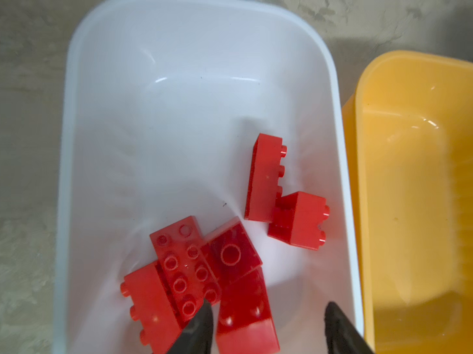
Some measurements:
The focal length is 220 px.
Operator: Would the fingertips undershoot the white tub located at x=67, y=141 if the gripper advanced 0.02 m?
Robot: Yes
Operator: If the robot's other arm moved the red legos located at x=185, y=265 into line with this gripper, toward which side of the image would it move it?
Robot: right
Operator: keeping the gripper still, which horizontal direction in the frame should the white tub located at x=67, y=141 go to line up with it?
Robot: right
